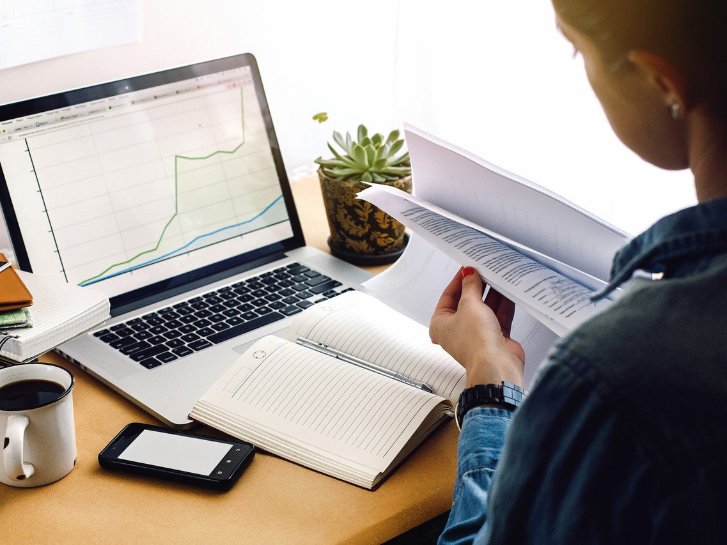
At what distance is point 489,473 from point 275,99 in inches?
39.1

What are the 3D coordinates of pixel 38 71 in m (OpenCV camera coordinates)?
(-0.48, -0.30, 1.13)

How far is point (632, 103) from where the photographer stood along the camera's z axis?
1.48 feet

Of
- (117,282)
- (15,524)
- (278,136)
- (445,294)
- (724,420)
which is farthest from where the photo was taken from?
(278,136)

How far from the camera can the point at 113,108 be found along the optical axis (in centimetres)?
103

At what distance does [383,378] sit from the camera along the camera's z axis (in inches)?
32.2

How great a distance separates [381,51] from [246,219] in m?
0.61

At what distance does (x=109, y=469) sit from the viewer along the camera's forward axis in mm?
724

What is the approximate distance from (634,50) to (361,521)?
443 millimetres

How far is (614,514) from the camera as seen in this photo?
1.32 feet

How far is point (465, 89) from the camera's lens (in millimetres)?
1351

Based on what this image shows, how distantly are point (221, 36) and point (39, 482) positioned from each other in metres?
0.88

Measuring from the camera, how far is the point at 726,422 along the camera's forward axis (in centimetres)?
37

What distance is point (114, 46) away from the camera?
1196mm

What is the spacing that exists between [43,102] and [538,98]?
73 cm

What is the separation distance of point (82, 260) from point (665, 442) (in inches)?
31.8

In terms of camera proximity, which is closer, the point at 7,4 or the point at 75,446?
the point at 75,446

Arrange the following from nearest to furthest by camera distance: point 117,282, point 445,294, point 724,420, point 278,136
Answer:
point 724,420 < point 445,294 < point 117,282 < point 278,136

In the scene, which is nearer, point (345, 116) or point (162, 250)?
point (162, 250)

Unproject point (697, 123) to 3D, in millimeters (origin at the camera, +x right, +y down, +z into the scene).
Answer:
(184, -82, 427)

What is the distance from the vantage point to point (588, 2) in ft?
1.36

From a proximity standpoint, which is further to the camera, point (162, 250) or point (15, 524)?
point (162, 250)

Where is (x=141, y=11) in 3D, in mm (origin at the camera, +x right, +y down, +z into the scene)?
(-349, -410, 1205)
